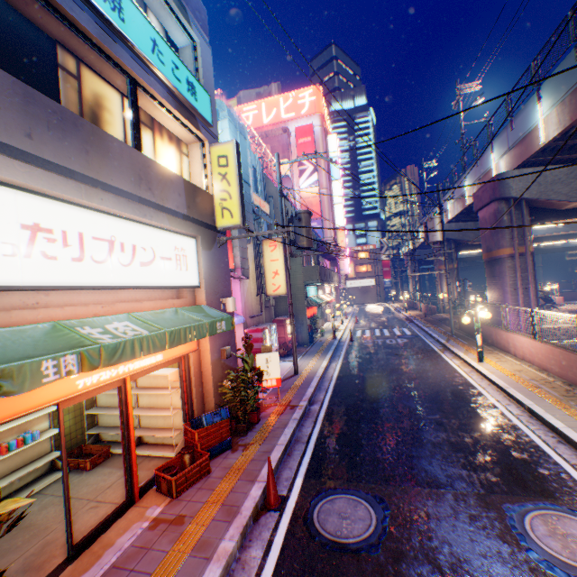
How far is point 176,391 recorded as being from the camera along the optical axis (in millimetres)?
7352

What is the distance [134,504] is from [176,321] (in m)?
3.43

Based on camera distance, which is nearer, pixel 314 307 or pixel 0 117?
pixel 0 117

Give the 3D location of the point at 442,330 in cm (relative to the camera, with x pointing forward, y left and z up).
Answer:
(2081, -1109, -302)

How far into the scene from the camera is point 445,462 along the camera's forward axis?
6.14 m

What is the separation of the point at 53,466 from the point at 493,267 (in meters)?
21.7

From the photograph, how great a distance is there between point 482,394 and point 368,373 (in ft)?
14.4

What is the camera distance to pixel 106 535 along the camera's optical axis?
4703 mm

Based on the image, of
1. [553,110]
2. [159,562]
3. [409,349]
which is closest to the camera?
[159,562]

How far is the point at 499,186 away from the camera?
16.0m

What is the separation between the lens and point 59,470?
662 centimetres

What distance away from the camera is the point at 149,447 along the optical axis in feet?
23.9

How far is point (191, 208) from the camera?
7.40 meters

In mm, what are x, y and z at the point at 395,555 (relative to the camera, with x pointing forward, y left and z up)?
(4129, -1529, -3826)

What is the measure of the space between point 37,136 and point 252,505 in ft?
21.7

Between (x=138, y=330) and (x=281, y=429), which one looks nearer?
(x=138, y=330)

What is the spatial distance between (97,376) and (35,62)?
516 cm

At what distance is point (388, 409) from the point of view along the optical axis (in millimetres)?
8945

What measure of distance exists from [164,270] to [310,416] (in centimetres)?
609

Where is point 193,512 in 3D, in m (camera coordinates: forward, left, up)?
(5.03, 1.66, -3.91)

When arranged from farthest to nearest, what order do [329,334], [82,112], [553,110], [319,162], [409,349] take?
[319,162]
[329,334]
[409,349]
[553,110]
[82,112]

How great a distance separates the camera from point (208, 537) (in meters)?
4.47
